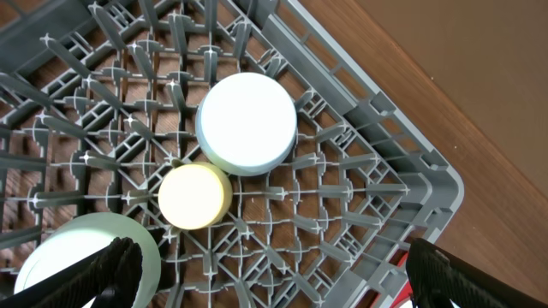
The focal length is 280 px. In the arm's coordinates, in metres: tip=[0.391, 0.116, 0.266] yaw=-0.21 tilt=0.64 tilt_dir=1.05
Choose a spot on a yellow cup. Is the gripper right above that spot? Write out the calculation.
Yellow cup: at (194, 196)
Where the gripper would land: (226, 210)
Error right in the picture ≈ -0.035 m
Error up in the picture ≈ 0.018 m
Picture right, in the arm's axes = (cos(yaw), sin(yaw)) = (cos(-0.21), sin(-0.21)) = (0.978, -0.208)
Picture up, in the arm's axes = (-sin(yaw), cos(yaw)) = (0.208, 0.978)
Move = error right × picture right + error up × picture up = -0.035 × (0.978, -0.208) + 0.018 × (0.208, 0.978) = (-0.030, 0.025) m
Goal = tip + move = (0.391, 0.116) + (-0.030, 0.025) = (0.361, 0.141) m
Distance to move = √((-0.030)² + 0.025²) = 0.039 m
Lined up (within 0.02 m)? 0.039 ≥ 0.02, so no
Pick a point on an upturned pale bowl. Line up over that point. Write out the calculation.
Upturned pale bowl: at (246, 121)
Where the gripper would land: (226, 210)
Error right in the picture ≈ 0.013 m
Error up in the picture ≈ 0.094 m
Picture right, in the arm's axes = (cos(yaw), sin(yaw)) = (cos(-0.21), sin(-0.21)) = (0.978, -0.208)
Picture up, in the arm's axes = (-sin(yaw), cos(yaw)) = (0.208, 0.978)
Move = error right × picture right + error up × picture up = 0.013 × (0.978, -0.208) + 0.094 × (0.208, 0.978) = (0.032, 0.089) m
Goal = tip + move = (0.391, 0.116) + (0.032, 0.089) = (0.423, 0.205) m
Distance to move = √(0.032² + 0.089²) = 0.095 m
Lined up to begin with (within 0.02 m)? 0.095 ≥ 0.02, so no
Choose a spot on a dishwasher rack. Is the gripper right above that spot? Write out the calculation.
Dishwasher rack: at (402, 171)
Where the gripper would land: (226, 210)
Error right in the picture ≈ 0.248 m
Error up in the picture ≈ 0.054 m
Picture right, in the arm's axes = (cos(yaw), sin(yaw)) = (cos(-0.21), sin(-0.21)) = (0.978, -0.208)
Picture up, in the arm's axes = (-sin(yaw), cos(yaw)) = (0.208, 0.978)
Move = error right × picture right + error up × picture up = 0.248 × (0.978, -0.208) + 0.054 × (0.208, 0.978) = (0.254, 0.001) m
Goal = tip + move = (0.391, 0.116) + (0.254, 0.001) = (0.645, 0.117) m
Distance to move = √(0.254² + 0.001²) = 0.254 m
Lined up (within 0.02 m)? 0.254 ≥ 0.02, so no
